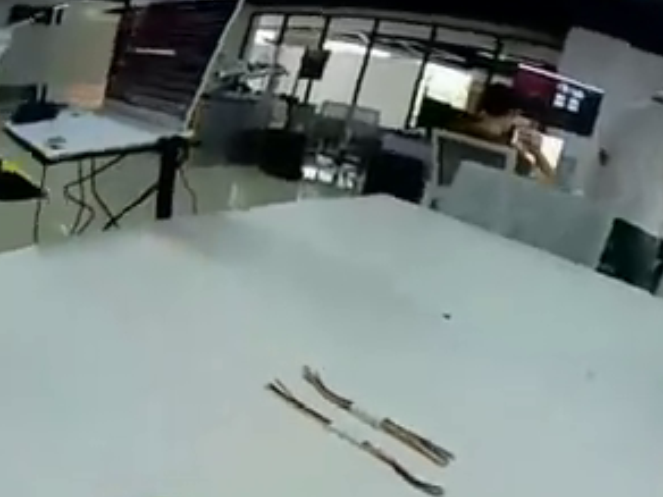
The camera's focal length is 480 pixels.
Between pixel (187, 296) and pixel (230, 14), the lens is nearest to pixel (187, 296).
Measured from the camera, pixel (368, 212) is 110.9 centimetres away.
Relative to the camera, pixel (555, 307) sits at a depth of 72.7 centimetres.
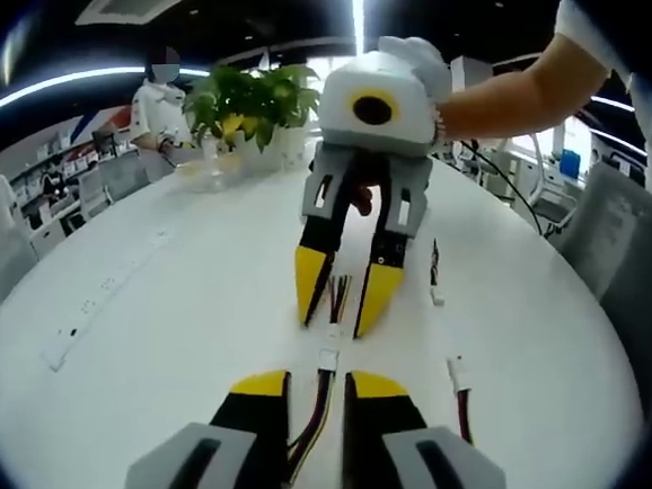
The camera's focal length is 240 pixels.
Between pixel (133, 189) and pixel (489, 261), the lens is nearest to pixel (489, 261).
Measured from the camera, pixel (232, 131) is 43.7 centimetres away.
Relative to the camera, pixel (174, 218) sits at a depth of 37.2 centimetres.
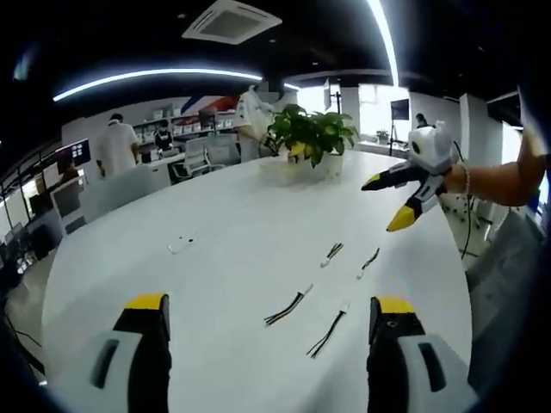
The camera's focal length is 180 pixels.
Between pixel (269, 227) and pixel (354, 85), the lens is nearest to pixel (269, 227).
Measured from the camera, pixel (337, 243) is 34.9 centimetres away.
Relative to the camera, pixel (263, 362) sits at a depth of 15.2 centimetres.
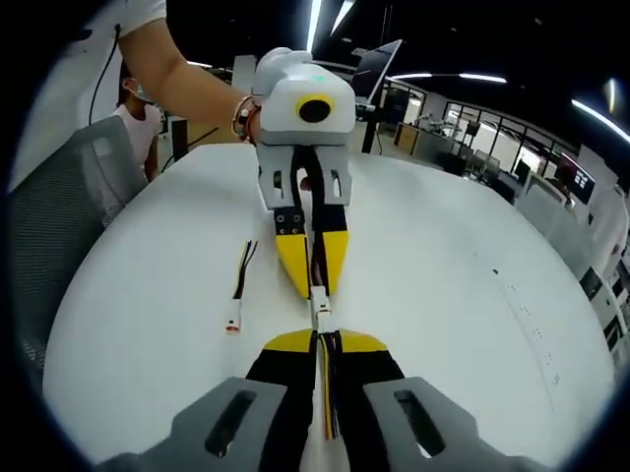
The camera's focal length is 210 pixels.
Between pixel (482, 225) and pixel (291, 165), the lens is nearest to pixel (291, 165).
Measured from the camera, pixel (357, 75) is 60.1 centimetres away.
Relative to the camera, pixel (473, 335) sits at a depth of 15.1 centimetres.
